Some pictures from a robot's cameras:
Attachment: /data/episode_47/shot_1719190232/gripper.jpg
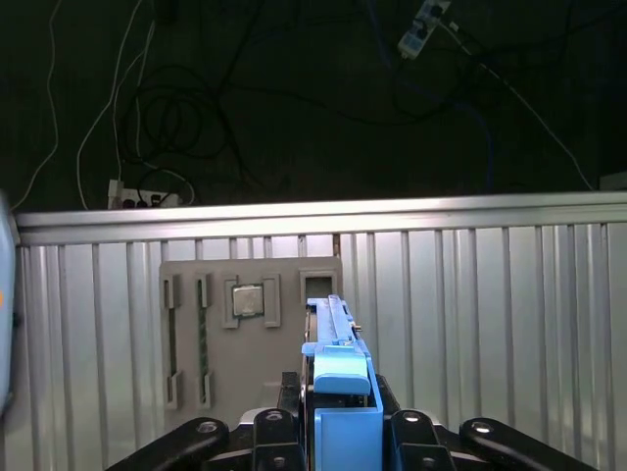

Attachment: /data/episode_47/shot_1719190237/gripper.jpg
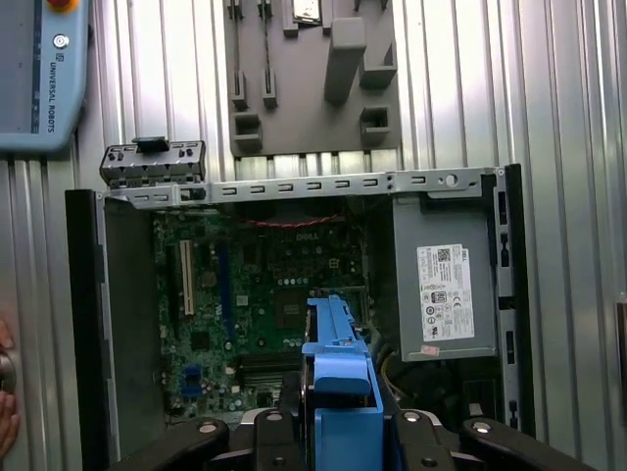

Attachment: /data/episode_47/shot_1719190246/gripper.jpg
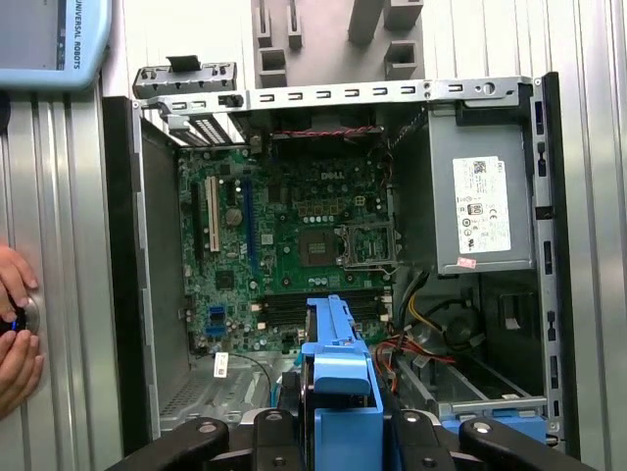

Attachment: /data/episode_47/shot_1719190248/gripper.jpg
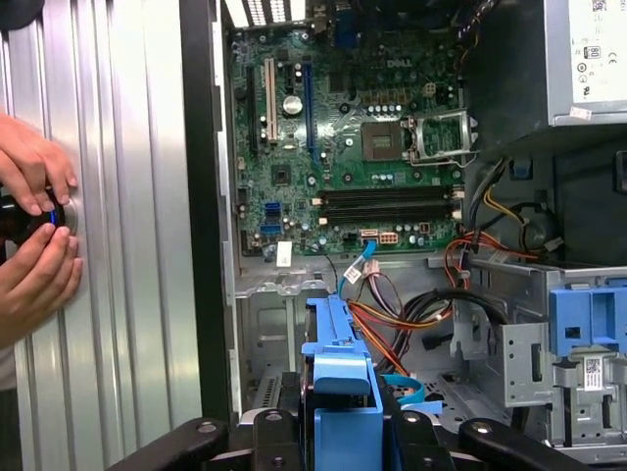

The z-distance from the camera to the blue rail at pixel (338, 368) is 4.7 inches.
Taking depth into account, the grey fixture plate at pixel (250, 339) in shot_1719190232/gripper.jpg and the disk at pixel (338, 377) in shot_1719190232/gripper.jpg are 13.2 inches apart.
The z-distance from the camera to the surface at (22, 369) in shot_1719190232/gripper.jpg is 17.5 inches.
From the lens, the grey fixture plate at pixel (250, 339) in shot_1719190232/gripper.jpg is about 17.3 inches away.
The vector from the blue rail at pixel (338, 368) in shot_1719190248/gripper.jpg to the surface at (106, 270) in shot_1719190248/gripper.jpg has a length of 15.9 inches.
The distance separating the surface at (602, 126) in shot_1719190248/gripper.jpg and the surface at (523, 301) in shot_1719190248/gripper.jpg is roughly 5.7 inches.
